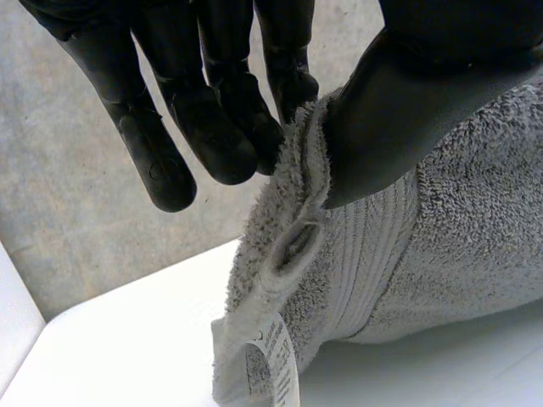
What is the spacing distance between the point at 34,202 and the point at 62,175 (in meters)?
0.066

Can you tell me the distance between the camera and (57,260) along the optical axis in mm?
611

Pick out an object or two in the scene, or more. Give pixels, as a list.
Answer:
- white label (271, 365)

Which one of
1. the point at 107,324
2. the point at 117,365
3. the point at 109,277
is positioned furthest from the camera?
the point at 109,277

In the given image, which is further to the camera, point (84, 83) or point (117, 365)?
point (84, 83)

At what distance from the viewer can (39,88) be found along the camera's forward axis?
56.4 centimetres

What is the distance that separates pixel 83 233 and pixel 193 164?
244 mm

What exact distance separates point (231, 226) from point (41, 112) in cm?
40.0

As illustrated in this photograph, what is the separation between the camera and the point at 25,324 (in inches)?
21.48

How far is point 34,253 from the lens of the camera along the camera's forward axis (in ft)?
1.961

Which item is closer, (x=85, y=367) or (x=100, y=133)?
(x=85, y=367)

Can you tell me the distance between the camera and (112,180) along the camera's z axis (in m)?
0.625

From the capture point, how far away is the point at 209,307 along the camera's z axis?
473 millimetres

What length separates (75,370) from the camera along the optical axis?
1.416 ft

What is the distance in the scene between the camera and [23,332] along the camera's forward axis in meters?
0.528

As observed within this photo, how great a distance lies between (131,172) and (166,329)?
32.0cm

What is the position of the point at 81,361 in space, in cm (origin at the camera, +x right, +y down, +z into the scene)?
(-25.8, 21.0, 44.5)

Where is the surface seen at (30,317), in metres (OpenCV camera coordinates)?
(-0.415, 0.192, 0.567)
